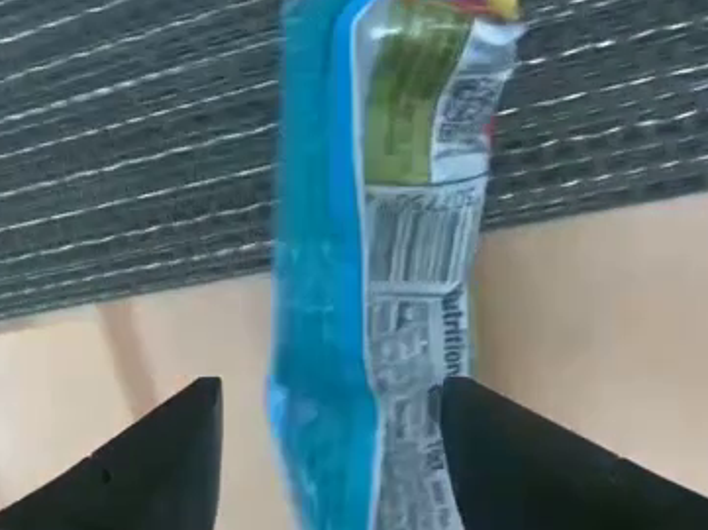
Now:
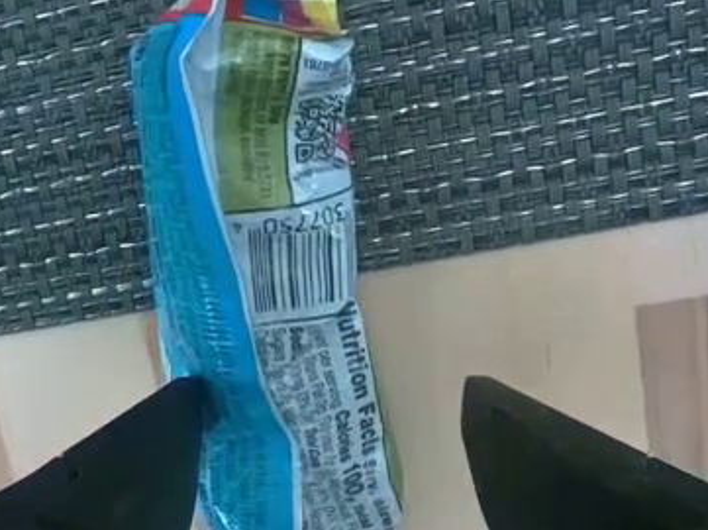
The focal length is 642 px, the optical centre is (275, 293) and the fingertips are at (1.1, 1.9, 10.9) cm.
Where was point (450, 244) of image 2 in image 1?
[618, 193]
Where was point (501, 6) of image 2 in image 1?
out of view
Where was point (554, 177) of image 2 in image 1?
out of view
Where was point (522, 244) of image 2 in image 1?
[703, 190]
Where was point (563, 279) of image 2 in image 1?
out of view
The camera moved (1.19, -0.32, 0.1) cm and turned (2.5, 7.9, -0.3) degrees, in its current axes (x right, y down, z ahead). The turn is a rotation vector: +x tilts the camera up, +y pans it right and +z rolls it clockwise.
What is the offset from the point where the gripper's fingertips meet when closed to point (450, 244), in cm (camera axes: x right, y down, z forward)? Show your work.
Match in image 1: (618, 193)
Lens distortion: small
With the camera's turn undone = (618, 193) rotated by (-2.5, -7.9, 0.3) degrees = (510, 228)
Disparity in x = 510 − 450 = 60 px
Pixels from centre = 510 − 275 = 235 px
Depth = (focal length × move right − pixels from centre × move ahead) / disparity = (642 × 1.19 − 235 × 0.1) / 60 = (763.98 − 23.5) / 60 = 740.48 / 60 = 12.3 cm
Right of the camera = (x − centre x) × depth / focal length = (450 − 275) × 12.3 / 642 = 3.4 cm
Down from the camera = (y − centre y) × depth / focal length = (244 − 293) × 12.3 / 642 = -0.9 cm
Offset = (right, down, depth) − fingertips = (3.4, -0.9, 12.3) − (1.1, 1.9, 10.9) = (2.3, -2.8, 1.4) cm
Would closing now pinch that exact spot? no
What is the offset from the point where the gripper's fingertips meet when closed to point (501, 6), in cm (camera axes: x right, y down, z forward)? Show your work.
Match in image 1: out of view, so can't triangulate
Estimated depth ≈ 10.5 cm
Right of the camera = (x − centre x) × depth / focal length = (501 − 275) × 10.5 / 642 = 3.7 cm
Down from the camera = (y − centre y) × depth / focal length = (6 − 293) × 10.5 / 642 = -4.7 cm
Offset = (right, down, depth) − fingertips = (3.7, -4.7, 10.5) − (1.1, 1.9, 10.9) = (2.6, -6.6, -0.4) cm
Would closing now pinch that exact spot? no
